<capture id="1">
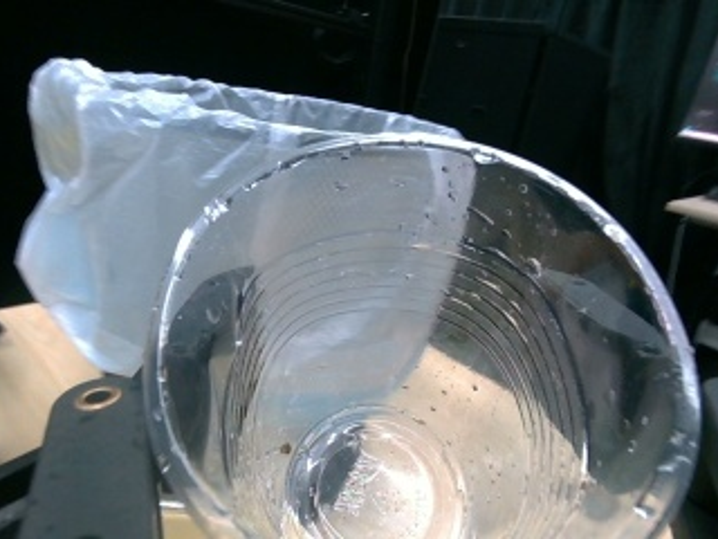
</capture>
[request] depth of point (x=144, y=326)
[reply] 21.7 cm
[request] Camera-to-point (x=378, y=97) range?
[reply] 164.4 cm
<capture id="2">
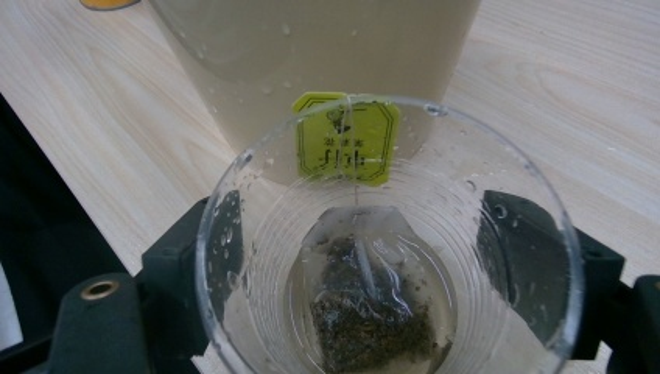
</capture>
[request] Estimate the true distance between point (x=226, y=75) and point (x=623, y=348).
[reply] 13.1 cm
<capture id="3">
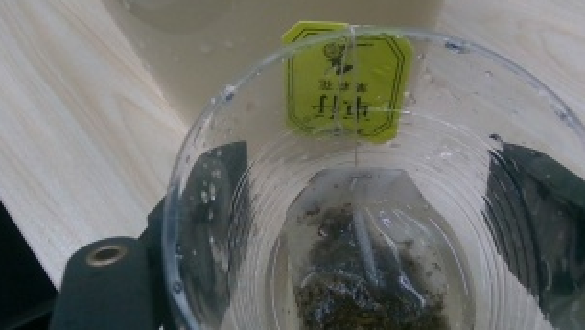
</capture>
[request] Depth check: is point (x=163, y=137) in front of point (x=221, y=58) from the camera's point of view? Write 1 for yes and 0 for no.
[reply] 0
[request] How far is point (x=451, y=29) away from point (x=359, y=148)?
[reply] 13.2 cm
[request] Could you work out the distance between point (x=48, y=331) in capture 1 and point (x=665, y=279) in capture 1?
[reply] 215.1 cm
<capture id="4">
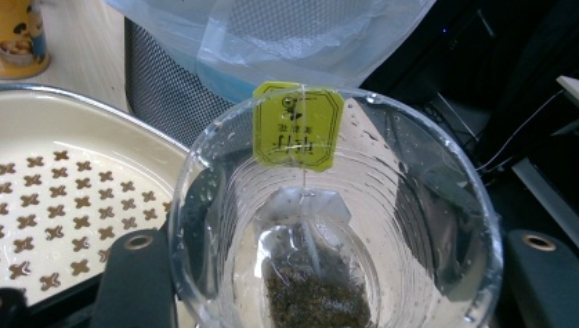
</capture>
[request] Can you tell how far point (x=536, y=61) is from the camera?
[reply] 175.3 cm
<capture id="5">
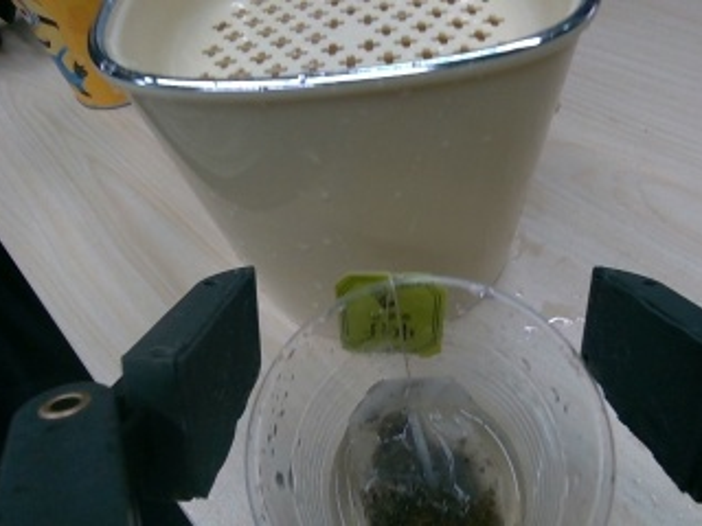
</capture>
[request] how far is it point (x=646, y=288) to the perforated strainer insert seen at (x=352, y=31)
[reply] 13.2 cm
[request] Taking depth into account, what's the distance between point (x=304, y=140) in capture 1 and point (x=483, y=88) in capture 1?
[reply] 163.9 cm
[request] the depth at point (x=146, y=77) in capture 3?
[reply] 22.1 cm
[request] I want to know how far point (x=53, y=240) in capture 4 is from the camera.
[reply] 13.7 cm
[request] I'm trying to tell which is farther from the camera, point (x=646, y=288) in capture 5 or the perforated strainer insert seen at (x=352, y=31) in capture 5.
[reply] the perforated strainer insert seen at (x=352, y=31) in capture 5
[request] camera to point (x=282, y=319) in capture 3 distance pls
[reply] 13.2 cm
